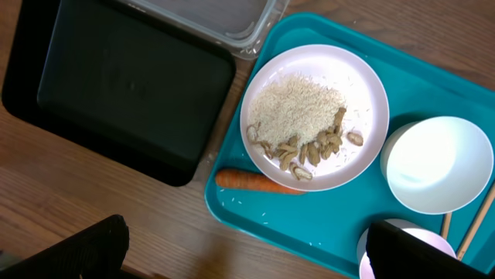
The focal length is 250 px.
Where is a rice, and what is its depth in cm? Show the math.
Position in the image: (295, 105)
Opposite edges: (258, 130), (333, 88)
Size in pixels = sqrt((333 - 258)^2 + (130 - 88)^2) = 86 px
Real size: about 11.2 cm
Depth = focal length * real size / size in pixels = 250 * 11.2 / 86 = 32.6 cm
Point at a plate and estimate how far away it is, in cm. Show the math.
Position in the image: (323, 62)
Opposite edges: (240, 118), (388, 118)
Size in pixels = 388 - 240 = 148 px
Real size: about 18.7 cm
Depth = focal length * real size / size in pixels = 250 * 18.7 / 148 = 31.6 cm
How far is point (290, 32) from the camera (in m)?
0.317
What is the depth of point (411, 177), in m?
0.339
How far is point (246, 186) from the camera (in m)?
0.342
